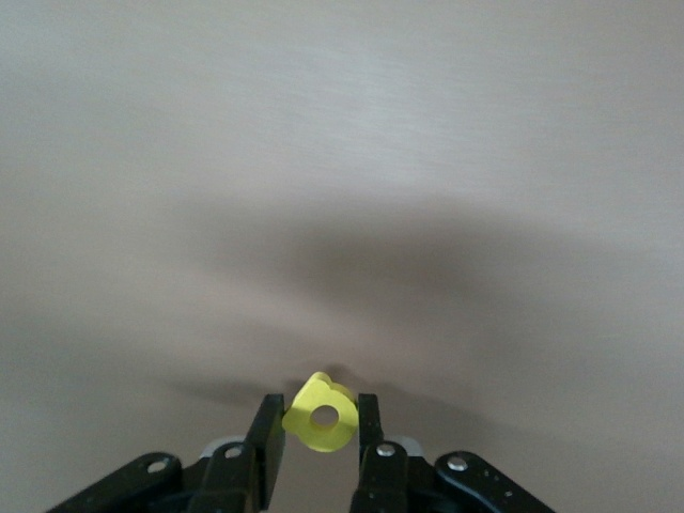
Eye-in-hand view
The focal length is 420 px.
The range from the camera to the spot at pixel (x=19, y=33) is 16.4 cm.
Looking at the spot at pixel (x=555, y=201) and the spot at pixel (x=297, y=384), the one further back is the spot at pixel (x=297, y=384).
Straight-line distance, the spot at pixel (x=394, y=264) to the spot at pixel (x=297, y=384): 6.8 cm.
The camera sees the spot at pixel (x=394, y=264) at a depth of 16.6 cm.
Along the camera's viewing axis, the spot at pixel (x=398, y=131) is 15.5 cm out.
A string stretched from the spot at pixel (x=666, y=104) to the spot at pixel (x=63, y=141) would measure 23.1 cm.
